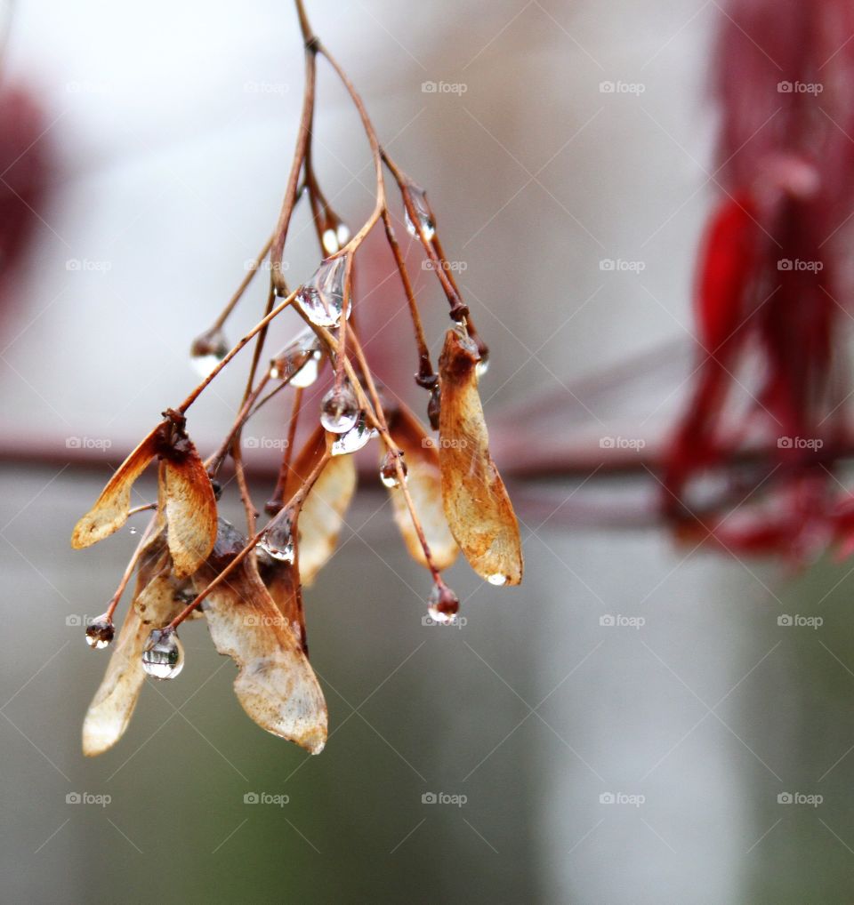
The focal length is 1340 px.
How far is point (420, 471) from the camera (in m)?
0.110
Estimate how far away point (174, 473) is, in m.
0.092
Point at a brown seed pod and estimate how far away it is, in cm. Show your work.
Location: (473, 470)
Opposite edges: (447, 333), (495, 583)
Size in pixels = √((495 − 447)² + (583 − 333)²) = 255 px
Actual size ≈ 1.8 cm
Distance = focal length × actual size ÷ size in pixels = 1340 × 1.8 ÷ 255 = 9.5 cm
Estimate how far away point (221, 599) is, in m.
0.095
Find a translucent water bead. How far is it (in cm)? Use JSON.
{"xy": [324, 293], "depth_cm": 9.4}
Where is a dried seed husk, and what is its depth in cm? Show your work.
Location: (261, 650)
Opposite edges: (220, 519), (312, 753)
Size in pixels = √((312 − 220)² + (753 − 519)²) = 251 px
Actual size ≈ 1.8 cm
Distance = focal length × actual size ÷ size in pixels = 1340 × 1.8 ÷ 251 = 9.6 cm
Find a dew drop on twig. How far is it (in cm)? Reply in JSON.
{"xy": [419, 213], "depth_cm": 10.2}
